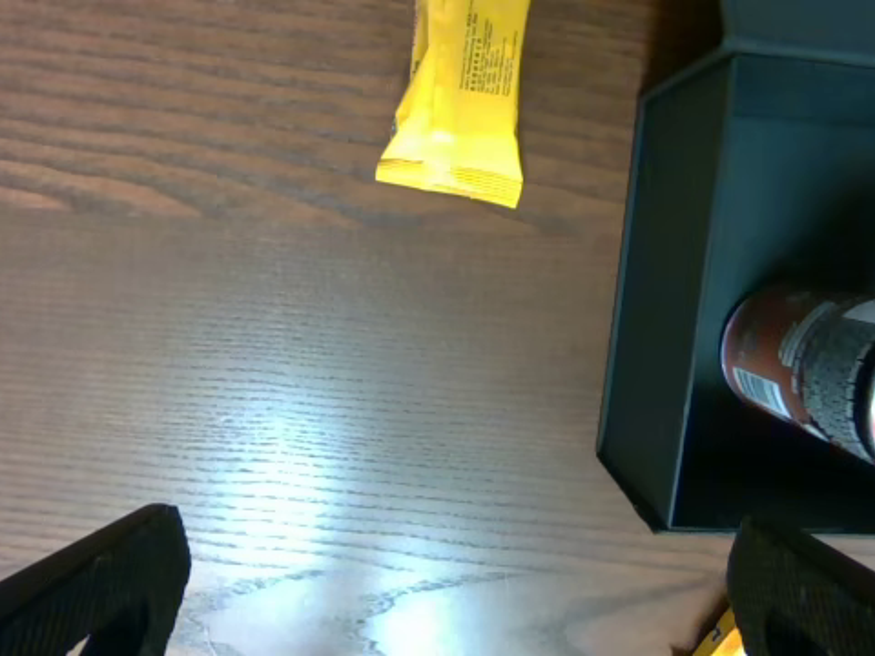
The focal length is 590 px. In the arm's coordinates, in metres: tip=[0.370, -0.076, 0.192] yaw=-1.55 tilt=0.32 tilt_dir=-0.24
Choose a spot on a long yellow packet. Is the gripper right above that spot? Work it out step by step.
Long yellow packet: at (452, 152)
Spot straight below the gripper: (419, 338)
Gap right in the picture ≈ 0.015 m
Gap up in the picture ≈ 0.087 m
Picture right, in the arm's axes = (cos(yaw), sin(yaw)) = (cos(-1.55), sin(-1.55)) = (0.021, -1.000)
Picture up, in the arm's axes = (-sin(yaw), cos(yaw)) = (1.000, 0.021)
Move = gap right × picture right + gap up × picture up = 0.015 × (0.021, -1.000) + 0.087 × (1.000, 0.021) = (0.087, -0.013) m
Goal = tip + move = (0.370, -0.076) + (0.087, -0.013) = (0.457, -0.089) m
Length of the move = √(0.087² + (-0.013)²) = 0.088 m
Lined up (within 0.02 m)? 0.088 ≥ 0.02, so no
